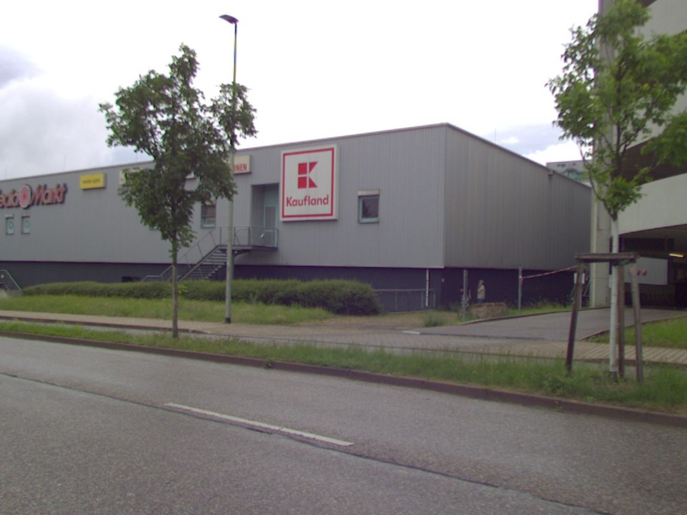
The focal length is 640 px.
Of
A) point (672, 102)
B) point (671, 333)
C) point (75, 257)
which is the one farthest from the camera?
point (75, 257)

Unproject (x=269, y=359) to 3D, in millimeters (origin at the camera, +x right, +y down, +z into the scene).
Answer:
(-1347, 1789, 11593)

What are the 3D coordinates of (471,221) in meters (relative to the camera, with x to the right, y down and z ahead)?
(6.78, -1.87, 33.99)

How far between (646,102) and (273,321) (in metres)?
15.8

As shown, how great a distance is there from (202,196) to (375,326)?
10.7 meters

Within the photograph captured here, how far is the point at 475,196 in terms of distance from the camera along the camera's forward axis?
34.4 meters

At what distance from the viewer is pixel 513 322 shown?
65.1 feet

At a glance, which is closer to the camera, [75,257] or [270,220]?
[270,220]

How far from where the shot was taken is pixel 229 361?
12.0 meters

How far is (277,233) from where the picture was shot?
1543 inches

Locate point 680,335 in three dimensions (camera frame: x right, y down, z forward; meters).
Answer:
(7.63, 1.72, 14.53)

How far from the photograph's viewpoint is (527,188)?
4107 cm

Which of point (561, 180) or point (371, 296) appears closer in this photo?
point (371, 296)

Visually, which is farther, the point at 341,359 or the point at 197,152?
the point at 197,152

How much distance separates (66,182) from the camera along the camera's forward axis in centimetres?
5068

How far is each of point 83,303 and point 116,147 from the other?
19.4m

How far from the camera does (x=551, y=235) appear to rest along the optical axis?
4514cm

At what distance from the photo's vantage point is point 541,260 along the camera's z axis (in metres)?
43.5

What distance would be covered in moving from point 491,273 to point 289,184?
12548 mm

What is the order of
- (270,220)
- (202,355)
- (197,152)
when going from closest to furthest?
(202,355), (197,152), (270,220)

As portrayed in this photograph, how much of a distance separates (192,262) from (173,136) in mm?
29184

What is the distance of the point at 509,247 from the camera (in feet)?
126

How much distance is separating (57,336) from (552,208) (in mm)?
36499
